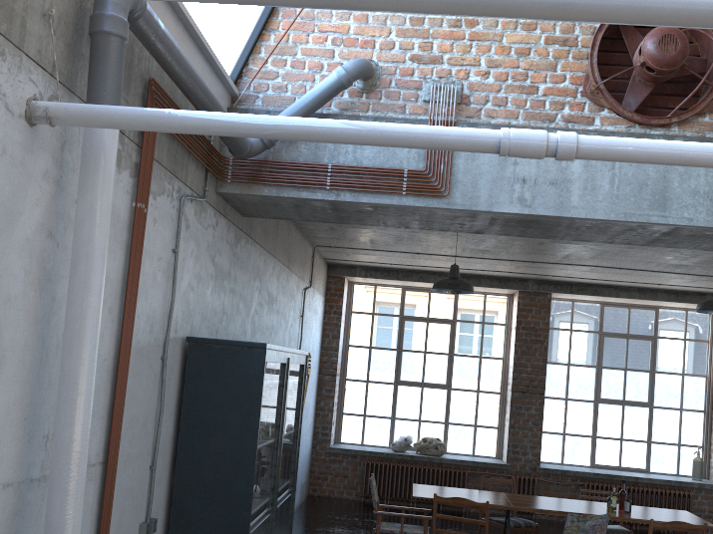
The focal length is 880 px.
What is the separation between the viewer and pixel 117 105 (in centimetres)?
383

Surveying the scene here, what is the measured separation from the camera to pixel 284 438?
7.50 metres

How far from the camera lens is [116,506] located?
196 inches

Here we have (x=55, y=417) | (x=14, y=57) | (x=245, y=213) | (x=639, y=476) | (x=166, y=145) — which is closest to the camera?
(x=14, y=57)

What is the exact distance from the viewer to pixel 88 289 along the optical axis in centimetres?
370

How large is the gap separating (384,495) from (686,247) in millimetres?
8257

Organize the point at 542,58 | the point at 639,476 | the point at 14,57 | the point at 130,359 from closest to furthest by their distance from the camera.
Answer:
the point at 14,57
the point at 130,359
the point at 542,58
the point at 639,476

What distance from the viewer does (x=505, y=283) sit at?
581 inches

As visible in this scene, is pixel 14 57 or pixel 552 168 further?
pixel 552 168

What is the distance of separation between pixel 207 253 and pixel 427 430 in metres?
9.52

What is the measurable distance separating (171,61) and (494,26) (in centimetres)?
310

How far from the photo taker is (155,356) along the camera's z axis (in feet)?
18.1

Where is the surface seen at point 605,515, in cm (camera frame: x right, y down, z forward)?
(239, 238, 845)

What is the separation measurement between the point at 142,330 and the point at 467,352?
10.8 meters

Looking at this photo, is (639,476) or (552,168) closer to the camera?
(552,168)

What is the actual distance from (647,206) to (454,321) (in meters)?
9.16

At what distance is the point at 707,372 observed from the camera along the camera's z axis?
15.2 meters

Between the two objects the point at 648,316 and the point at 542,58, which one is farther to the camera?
the point at 648,316

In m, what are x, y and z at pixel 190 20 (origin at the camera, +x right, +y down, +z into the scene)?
(-1.02, -1.52, 5.47)

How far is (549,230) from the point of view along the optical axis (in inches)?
284

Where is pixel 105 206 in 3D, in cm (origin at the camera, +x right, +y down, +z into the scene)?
(-107, -26, 377)

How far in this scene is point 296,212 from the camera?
7.39m

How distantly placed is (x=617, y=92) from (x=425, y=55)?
1622 millimetres
